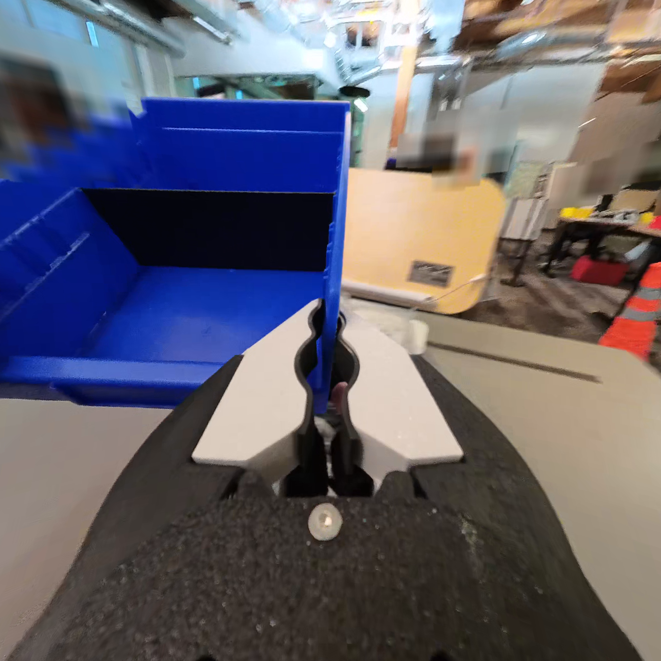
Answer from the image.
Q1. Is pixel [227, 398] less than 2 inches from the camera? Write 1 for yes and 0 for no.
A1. 0

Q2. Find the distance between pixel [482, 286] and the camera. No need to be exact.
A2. approx. 18 inches

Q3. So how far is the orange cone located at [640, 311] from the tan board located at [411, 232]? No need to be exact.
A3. approx. 66 inches

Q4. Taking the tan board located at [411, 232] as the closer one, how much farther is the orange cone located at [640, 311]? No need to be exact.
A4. approx. 35 inches

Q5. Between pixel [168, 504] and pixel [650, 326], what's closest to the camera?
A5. pixel [168, 504]

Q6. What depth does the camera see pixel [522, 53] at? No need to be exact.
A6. approx. 163 inches

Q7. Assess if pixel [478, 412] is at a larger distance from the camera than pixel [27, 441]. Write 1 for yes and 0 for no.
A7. 0

